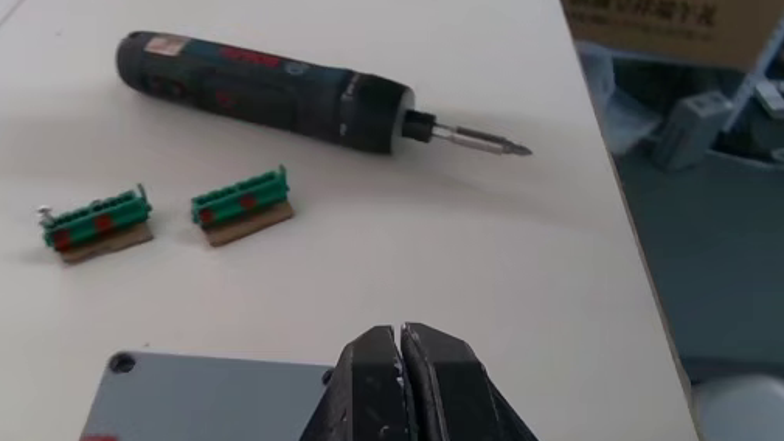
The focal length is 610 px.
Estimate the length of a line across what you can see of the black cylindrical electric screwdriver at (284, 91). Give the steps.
Physical size ≈ 23.2 cm
Opposite edges: (118, 49), (528, 154)
Size in pixels = sqrt((528 - 118)^2 + (154 - 49)^2) = 423 px
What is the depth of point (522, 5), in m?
0.43
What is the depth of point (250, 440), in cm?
16.0
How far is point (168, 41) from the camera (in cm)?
33.6
